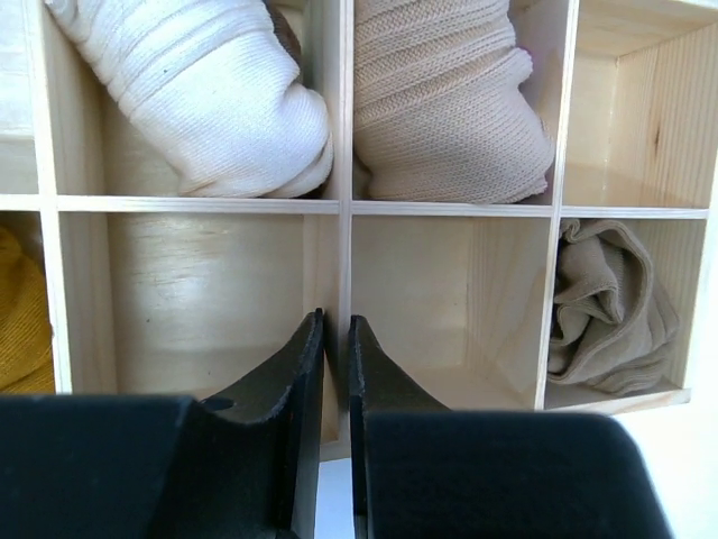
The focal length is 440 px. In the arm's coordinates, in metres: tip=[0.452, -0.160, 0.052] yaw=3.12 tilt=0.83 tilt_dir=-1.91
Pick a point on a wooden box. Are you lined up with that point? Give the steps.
Wooden box: at (449, 208)
Where the gripper would land, going straight down: (339, 324)
Error right in the image ≈ 0.029 m
Error up in the image ≈ 0.039 m
Image right, in the arm's axes = (cos(yaw), sin(yaw)) = (cos(3.12), sin(3.12)) = (-1.000, 0.022)
Image up, in the arm's axes = (-sin(yaw), cos(yaw)) = (-0.022, -1.000)
Move = error right × image right + error up × image up = 0.029 × (-1.000, 0.022) + 0.039 × (-0.022, -1.000) = (-0.030, -0.038) m
Goal = tip + move = (0.452, -0.160) + (-0.030, -0.038) = (0.422, -0.198) m
Length of the move = √((-0.030)² + (-0.038)²) = 0.048 m
Lined up (within 0.02 m)? 0.048 ≥ 0.02, so no
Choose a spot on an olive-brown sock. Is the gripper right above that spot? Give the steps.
Olive-brown sock: at (611, 304)
Where the gripper would land, going straight down: (339, 324)
Error right in the image ≈ 0.096 m
Error up in the image ≈ 0.006 m
Image right, in the arm's axes = (cos(yaw), sin(yaw)) = (cos(3.12), sin(3.12)) = (-1.000, 0.022)
Image up, in the arm's axes = (-sin(yaw), cos(yaw)) = (-0.022, -1.000)
Move = error right × image right + error up × image up = 0.096 × (-1.000, 0.022) + 0.006 × (-0.022, -1.000) = (-0.096, -0.004) m
Goal = tip + move = (0.452, -0.160) + (-0.096, -0.004) = (0.356, -0.164) m
Length of the move = √((-0.096)² + (-0.004)²) = 0.096 m
Lined up (within 0.02 m)? 0.096 ≥ 0.02, so no
